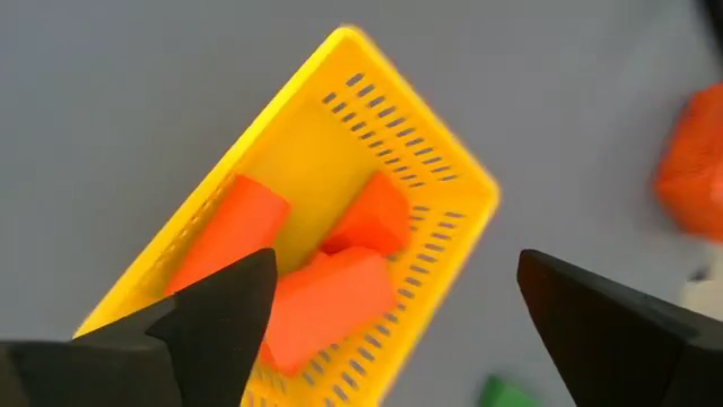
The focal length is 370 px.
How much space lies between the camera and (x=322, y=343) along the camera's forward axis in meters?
0.17

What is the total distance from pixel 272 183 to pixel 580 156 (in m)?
0.26

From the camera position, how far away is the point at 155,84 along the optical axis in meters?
0.17

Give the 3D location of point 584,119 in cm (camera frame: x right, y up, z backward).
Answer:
(18.8, 7.5, -31.0)

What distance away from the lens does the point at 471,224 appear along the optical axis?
0.18 metres

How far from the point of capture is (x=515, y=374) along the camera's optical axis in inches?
10.94

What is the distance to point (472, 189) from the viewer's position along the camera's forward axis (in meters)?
0.19

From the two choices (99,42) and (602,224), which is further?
(602,224)

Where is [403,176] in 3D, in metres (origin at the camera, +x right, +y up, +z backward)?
(0.023, 0.017, -0.210)

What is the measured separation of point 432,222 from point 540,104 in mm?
159

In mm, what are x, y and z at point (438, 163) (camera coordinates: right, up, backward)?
(38, 22, -188)

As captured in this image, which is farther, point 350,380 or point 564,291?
point 350,380

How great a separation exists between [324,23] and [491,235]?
17.9cm

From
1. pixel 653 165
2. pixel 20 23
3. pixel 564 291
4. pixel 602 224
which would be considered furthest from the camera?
pixel 653 165

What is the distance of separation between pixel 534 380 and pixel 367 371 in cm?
19.1

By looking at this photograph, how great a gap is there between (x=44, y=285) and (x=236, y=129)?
0.346 ft

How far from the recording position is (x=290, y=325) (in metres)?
0.16

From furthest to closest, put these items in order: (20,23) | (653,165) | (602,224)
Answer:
(653,165)
(602,224)
(20,23)

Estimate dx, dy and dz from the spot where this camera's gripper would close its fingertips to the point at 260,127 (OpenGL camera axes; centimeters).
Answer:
(-4.8, 4.8, -2.3)

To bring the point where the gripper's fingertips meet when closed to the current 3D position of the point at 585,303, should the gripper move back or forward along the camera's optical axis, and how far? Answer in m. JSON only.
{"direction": "back", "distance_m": 0.030}

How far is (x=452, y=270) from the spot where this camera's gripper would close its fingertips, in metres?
0.07

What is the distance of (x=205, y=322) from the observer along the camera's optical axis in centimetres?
6.9

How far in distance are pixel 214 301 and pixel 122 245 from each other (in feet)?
0.40

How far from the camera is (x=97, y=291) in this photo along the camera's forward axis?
0.526 feet

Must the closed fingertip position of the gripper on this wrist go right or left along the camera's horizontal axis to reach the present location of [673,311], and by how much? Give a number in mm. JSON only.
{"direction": "right", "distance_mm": 48}

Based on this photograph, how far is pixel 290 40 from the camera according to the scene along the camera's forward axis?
0.20 m

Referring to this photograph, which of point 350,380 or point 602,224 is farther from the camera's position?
point 602,224
